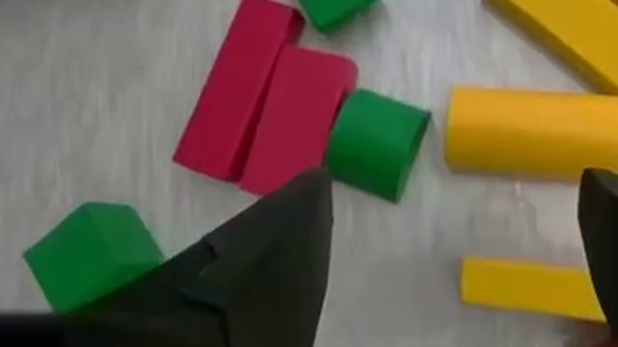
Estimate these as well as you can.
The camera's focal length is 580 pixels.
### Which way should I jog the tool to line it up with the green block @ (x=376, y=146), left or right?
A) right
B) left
B

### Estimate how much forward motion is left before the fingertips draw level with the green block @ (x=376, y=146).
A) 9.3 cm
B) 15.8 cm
A

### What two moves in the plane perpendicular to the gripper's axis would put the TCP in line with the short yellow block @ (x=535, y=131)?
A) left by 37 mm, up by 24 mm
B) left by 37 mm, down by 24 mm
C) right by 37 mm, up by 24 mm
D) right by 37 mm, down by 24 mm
D

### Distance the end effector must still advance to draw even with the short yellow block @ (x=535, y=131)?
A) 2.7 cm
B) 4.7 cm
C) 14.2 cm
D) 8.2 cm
D

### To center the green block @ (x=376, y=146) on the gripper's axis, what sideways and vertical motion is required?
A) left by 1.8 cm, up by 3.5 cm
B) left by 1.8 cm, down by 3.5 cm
B

